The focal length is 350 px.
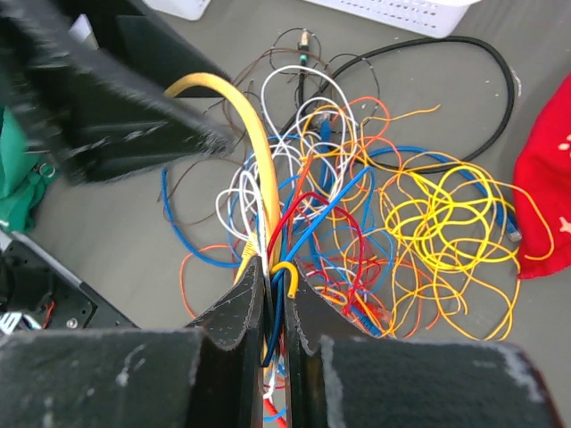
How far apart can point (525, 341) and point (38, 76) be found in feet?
1.448

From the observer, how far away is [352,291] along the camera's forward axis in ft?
1.289

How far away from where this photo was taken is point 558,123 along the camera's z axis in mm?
334

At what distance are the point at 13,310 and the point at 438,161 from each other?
583 millimetres

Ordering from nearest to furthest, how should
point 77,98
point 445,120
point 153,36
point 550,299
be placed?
point 77,98 < point 153,36 < point 550,299 < point 445,120

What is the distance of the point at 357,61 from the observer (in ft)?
1.520

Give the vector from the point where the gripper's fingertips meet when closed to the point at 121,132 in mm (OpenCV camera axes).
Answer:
(-76, -61, 19)

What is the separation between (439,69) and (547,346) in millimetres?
337

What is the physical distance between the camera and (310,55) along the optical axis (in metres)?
0.488

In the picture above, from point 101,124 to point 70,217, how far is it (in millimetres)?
448

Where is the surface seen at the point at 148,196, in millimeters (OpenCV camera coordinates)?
(-199, -30, 506)

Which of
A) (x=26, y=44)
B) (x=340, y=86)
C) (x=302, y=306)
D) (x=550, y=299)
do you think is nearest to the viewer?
(x=302, y=306)

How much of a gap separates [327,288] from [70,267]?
0.385m

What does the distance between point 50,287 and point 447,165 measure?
21.95 inches

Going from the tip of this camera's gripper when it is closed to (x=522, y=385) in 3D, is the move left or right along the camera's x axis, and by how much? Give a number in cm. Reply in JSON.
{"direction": "right", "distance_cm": 2.5}

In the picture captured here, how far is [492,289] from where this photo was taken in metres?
0.367

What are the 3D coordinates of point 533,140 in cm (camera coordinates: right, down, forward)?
(24.9, -7.7, 34.5)

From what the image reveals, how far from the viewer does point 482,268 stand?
0.375 m

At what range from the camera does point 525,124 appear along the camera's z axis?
0.397m

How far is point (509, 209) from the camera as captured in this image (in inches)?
14.90

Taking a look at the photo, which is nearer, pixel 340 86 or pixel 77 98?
pixel 77 98

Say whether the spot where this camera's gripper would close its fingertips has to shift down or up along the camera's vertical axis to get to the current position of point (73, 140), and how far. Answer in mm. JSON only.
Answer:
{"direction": "up", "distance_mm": 56}

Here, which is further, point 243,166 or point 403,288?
point 243,166

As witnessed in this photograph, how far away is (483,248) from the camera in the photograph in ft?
1.226

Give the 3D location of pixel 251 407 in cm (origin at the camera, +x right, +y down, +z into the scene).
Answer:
(-0.6, 3.3, 6.0)

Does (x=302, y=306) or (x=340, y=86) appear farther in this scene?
(x=340, y=86)

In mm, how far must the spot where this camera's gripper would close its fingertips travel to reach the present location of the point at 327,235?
279
